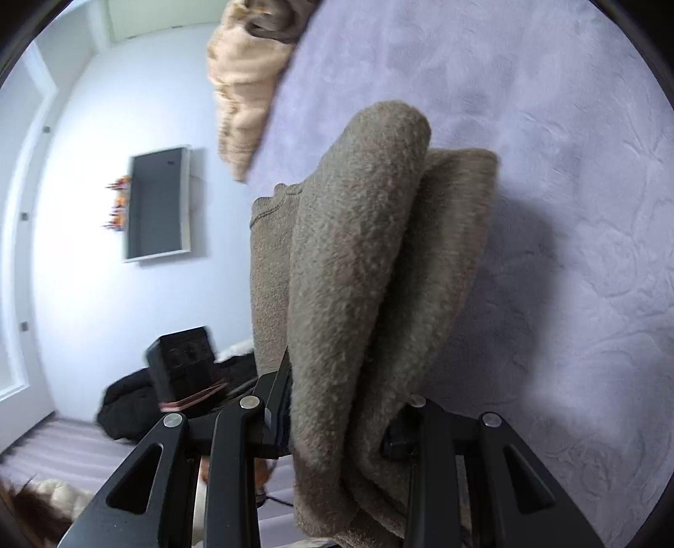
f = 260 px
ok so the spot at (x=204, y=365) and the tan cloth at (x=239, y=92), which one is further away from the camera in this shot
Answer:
The tan cloth at (x=239, y=92).
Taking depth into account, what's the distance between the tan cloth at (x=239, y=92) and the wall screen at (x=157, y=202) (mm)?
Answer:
Around 1120 millimeters, point to point.
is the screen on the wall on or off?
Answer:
The screen looks dark, so it appears to be off.
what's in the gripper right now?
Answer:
a grey-brown fuzzy cloth
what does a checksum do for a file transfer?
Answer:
It lets you check whether the data was changed or corrupted along the way.
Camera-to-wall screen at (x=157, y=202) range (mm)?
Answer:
Around 1238 millimeters.
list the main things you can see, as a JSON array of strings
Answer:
["gripper jaws", "fuzzy cloth", "lavender bedspread", "peach fabric", "wall-mounted screen", "white wall", "black bag-like object", "door"]
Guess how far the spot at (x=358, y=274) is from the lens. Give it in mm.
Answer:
The spot at (x=358, y=274) sits about 64 millimeters away.
